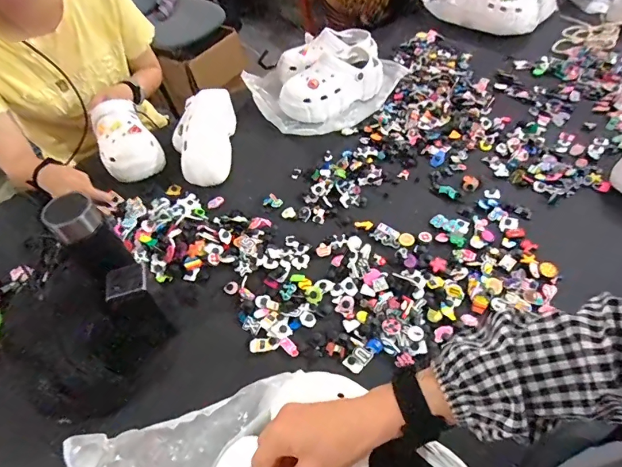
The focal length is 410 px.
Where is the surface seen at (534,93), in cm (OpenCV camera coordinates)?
(51.0, -32.0, 92.9)

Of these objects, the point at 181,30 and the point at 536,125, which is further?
the point at 181,30

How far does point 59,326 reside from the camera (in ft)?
1.867

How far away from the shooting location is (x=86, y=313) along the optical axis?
587 mm

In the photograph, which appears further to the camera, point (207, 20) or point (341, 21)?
point (207, 20)

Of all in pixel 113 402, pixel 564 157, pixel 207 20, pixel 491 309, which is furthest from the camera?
pixel 207 20

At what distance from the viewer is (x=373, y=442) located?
0.335 meters

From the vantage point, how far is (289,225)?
0.723 meters

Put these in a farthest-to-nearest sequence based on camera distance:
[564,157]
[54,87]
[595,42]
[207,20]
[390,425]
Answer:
[207,20] → [595,42] → [54,87] → [564,157] → [390,425]

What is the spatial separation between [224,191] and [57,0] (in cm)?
49.3

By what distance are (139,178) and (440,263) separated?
59.6 cm

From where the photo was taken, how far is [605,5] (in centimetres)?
120.8

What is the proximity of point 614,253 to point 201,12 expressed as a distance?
208.2 cm

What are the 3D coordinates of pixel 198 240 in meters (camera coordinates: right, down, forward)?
(-0.195, 0.012, 0.701)

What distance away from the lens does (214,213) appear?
767 mm

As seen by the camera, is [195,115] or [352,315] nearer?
[352,315]

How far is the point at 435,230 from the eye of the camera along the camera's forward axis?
2.274 ft

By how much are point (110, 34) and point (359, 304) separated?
80.2 cm

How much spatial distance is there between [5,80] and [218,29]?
1507 millimetres

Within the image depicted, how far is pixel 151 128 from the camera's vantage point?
1.100m

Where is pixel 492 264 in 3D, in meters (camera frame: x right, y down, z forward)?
(0.285, 0.049, 0.635)

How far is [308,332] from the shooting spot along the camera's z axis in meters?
0.594

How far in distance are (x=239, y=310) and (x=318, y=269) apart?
0.465 ft
